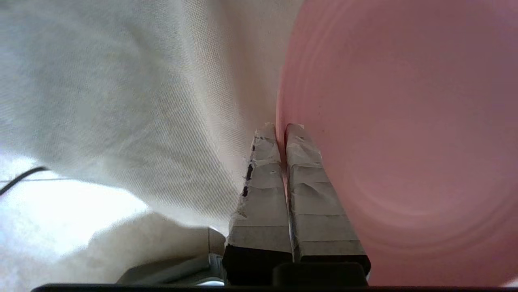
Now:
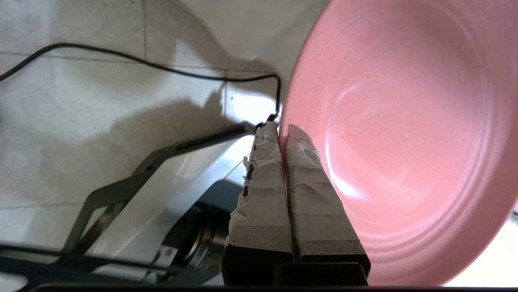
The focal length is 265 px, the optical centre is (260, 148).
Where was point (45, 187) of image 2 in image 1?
out of view
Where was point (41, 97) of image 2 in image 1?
[19, 220]
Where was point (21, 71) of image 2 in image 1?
[0, 197]
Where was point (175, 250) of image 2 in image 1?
out of view
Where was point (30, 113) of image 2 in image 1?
[7, 236]
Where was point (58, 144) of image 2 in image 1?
[34, 264]
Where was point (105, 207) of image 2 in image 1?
out of view
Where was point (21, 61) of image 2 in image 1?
[3, 187]
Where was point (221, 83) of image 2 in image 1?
hidden
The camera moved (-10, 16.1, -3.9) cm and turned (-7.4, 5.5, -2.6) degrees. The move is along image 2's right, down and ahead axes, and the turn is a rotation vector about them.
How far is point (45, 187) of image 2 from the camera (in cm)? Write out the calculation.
In image 1: out of view, so can't triangulate
Estimated depth ≈ 58.9 cm
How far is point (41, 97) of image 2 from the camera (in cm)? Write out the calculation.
In image 1: (19, 220)
Lens distortion: small
Corrected for the turn = (19, 220) rotated by (7.4, -5.5, 2.6) degrees = (-27, 177)
Parallax in y = 177 - 97 = 80 px
Pixels from centre = 177 - 148 = 29 px
Depth = (focal length × move down - pixels from centre × move ahead) / parallax = (265 × 16.1 - 29 × (-3.9)) / 80 = (4266.5 - (-113.1)) / 80 = 4379.6 / 80 = 54.7 cm
